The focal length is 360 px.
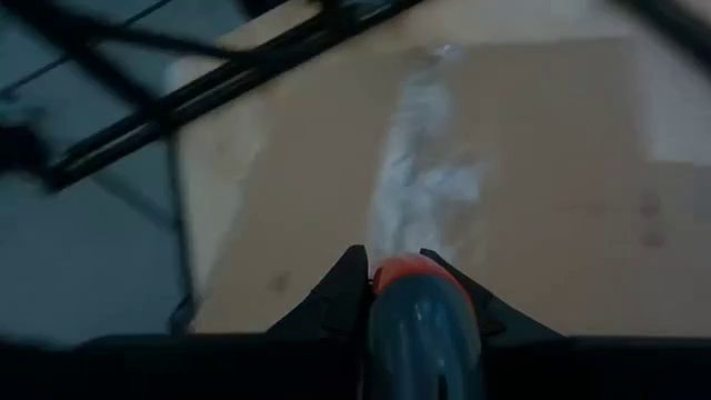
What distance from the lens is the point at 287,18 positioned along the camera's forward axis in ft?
2.332

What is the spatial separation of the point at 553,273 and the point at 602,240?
0.065 meters

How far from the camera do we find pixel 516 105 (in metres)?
0.495

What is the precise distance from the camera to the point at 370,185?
509 millimetres

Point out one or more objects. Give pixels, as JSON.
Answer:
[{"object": "red-handled box cutter", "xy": [418, 300]}]

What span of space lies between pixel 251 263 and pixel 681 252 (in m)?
0.506

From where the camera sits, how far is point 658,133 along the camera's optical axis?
1.396ft

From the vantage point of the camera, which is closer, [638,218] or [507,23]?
[638,218]

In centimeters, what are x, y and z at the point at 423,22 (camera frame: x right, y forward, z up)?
(11.0, 60.8, 30.2)

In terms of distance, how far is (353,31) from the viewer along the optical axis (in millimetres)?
637

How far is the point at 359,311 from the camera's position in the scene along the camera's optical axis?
7.3cm

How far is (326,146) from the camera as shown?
559 millimetres

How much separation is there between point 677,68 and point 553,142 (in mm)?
181

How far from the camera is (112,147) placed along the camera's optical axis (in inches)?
26.80

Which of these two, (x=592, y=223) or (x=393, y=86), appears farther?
(x=393, y=86)

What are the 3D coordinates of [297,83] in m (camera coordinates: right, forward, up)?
(-0.108, 0.634, 0.207)

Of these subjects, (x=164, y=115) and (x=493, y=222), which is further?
(x=164, y=115)

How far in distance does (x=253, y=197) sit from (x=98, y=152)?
0.371m
